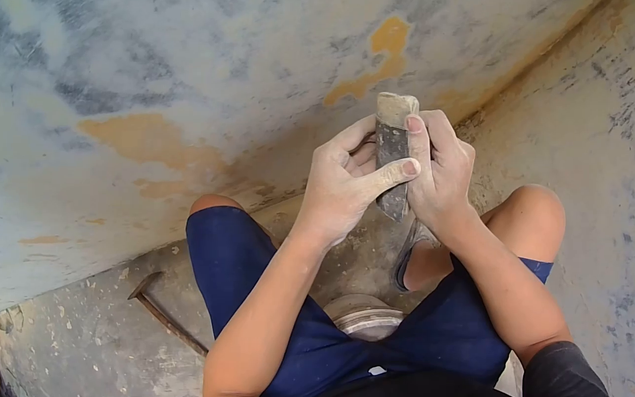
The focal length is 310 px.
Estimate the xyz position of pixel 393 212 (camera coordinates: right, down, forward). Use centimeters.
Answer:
(8.1, 1.5, 31.8)

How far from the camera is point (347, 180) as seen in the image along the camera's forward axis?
0.29 metres

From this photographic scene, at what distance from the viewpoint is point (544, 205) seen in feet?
1.11

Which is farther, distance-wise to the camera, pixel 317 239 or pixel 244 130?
pixel 244 130

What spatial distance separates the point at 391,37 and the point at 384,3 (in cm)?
5.5

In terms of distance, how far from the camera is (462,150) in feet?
0.83

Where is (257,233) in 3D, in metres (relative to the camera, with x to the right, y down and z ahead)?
(-0.083, 0.049, 0.415)

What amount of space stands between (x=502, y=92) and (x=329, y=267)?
0.67 meters

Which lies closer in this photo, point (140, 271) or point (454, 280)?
point (454, 280)

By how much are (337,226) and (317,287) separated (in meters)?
0.64

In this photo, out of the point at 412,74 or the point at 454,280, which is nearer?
the point at 412,74

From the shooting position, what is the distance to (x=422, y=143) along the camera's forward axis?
9.97 inches

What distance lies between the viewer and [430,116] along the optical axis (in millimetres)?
255

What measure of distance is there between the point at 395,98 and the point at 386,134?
35mm

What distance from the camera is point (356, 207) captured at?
277 mm

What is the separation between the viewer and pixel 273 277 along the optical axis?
0.997 feet

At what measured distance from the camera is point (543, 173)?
0.50 metres

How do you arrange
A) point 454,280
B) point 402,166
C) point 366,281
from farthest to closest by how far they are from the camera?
point 366,281 → point 454,280 → point 402,166

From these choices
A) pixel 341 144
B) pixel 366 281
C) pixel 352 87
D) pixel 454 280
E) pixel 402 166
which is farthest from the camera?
pixel 366 281

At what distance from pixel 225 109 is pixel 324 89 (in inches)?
4.35

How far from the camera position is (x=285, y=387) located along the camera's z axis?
36.6 cm

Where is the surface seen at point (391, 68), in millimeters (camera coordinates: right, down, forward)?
(82, -148, 318)

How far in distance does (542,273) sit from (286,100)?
1.374 feet
